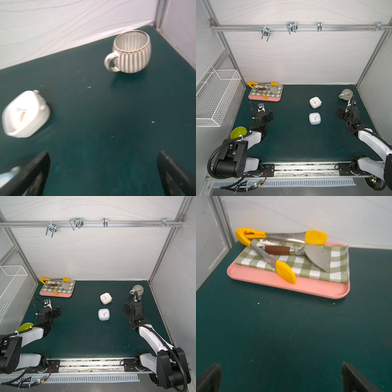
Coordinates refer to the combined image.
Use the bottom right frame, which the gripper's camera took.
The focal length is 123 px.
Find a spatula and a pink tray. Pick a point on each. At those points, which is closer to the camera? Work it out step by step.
Spatula: pixel (316, 254), depth ≈ 33.0 cm
Pink tray: pixel (297, 287), depth ≈ 27.7 cm
Comparison: 27.7 < 33.0
Closer to the camera: pink tray
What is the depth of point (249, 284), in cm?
30.3
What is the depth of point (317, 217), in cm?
34.0
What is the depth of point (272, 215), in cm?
34.9
